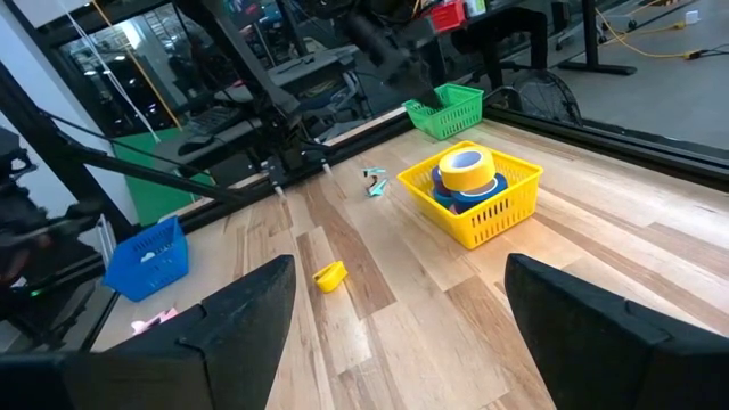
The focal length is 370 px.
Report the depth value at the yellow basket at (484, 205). 37cm
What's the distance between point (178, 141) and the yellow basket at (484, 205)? 109cm
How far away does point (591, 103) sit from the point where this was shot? 254cm
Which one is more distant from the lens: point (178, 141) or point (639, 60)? Point (639, 60)
